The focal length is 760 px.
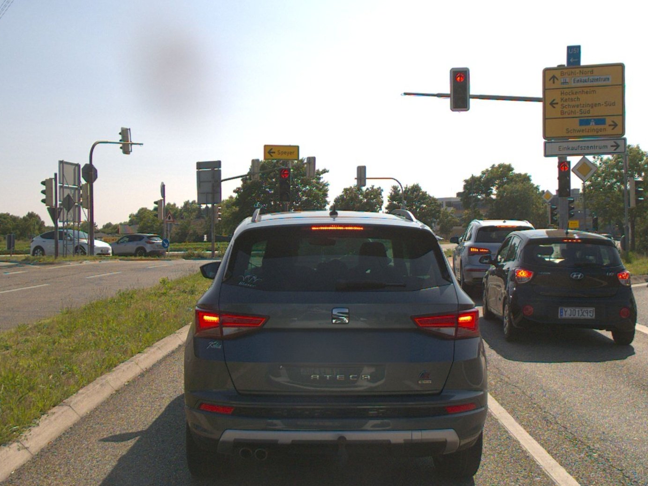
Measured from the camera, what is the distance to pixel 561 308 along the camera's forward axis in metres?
10.0

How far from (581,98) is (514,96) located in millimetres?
2075

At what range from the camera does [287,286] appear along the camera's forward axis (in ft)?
12.9

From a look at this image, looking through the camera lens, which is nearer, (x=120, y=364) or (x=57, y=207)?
(x=120, y=364)

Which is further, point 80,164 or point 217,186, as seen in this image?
point 217,186

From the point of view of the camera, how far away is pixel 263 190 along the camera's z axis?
66913 mm

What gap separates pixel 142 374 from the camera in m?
7.82

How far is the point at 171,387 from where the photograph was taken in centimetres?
719

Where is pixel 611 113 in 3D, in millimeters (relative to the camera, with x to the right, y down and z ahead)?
(9119, -3913, 24140)

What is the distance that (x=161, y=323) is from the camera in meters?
10.3

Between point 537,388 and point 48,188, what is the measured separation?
28817 millimetres

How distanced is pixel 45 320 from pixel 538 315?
274 inches

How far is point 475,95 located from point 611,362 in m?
17.8

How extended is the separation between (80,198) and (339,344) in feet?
110

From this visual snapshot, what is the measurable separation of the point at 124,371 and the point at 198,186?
151 ft

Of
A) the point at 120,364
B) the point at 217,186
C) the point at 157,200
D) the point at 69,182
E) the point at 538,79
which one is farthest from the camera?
the point at 217,186

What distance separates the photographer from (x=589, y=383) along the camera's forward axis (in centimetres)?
755

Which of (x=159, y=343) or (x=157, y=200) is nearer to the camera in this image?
(x=159, y=343)

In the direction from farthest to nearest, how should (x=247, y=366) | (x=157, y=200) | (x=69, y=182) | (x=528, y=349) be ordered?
(x=157, y=200), (x=69, y=182), (x=528, y=349), (x=247, y=366)

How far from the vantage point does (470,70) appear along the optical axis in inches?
981

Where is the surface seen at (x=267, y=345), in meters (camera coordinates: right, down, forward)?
(-0.30, 0.52, 4.00)

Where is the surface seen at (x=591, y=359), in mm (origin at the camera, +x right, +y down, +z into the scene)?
(3098, 1286, 8855)

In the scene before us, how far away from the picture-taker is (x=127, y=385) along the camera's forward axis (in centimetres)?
719
